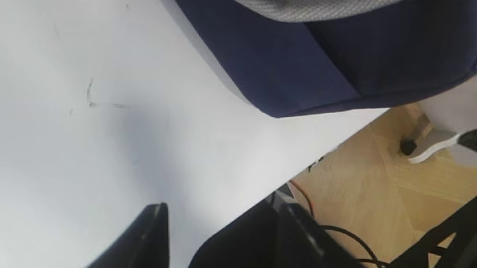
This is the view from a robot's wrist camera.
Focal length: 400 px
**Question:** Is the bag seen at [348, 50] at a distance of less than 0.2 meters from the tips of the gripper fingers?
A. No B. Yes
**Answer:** B

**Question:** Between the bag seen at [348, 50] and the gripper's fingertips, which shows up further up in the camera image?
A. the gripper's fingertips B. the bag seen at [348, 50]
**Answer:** B

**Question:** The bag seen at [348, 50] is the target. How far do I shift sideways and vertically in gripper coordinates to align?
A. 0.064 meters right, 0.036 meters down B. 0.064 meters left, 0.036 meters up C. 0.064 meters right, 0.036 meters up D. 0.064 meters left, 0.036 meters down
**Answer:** C

